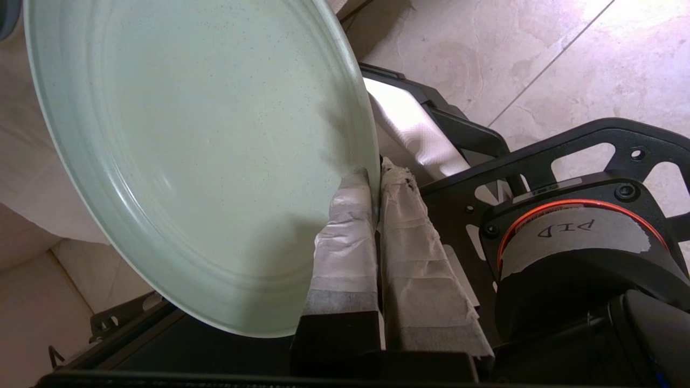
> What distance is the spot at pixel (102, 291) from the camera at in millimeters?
1656 mm
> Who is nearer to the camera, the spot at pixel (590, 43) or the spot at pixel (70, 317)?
the spot at pixel (590, 43)
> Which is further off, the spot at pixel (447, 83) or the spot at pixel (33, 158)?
the spot at pixel (447, 83)
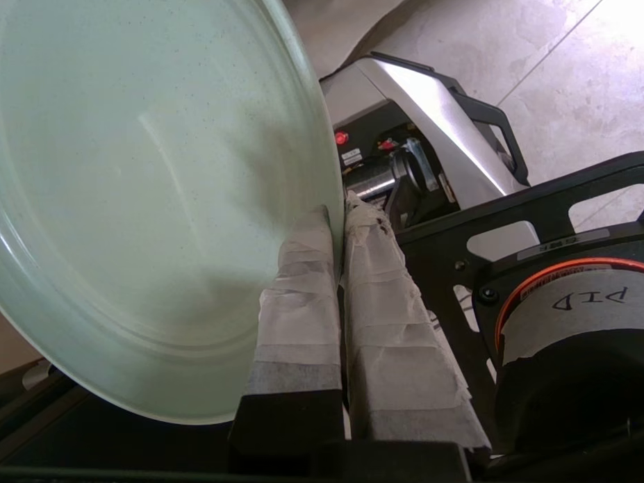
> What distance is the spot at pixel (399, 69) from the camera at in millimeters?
848 mm
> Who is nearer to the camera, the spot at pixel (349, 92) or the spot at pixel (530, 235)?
the spot at pixel (530, 235)
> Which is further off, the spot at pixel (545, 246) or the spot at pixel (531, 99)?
the spot at pixel (531, 99)
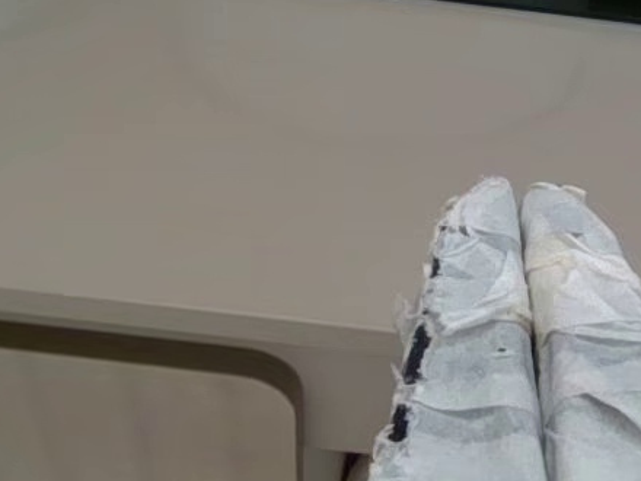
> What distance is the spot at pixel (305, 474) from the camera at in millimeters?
437 mm
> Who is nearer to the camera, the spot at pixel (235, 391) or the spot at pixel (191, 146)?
the spot at pixel (235, 391)
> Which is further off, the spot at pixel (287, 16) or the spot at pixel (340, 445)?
the spot at pixel (287, 16)
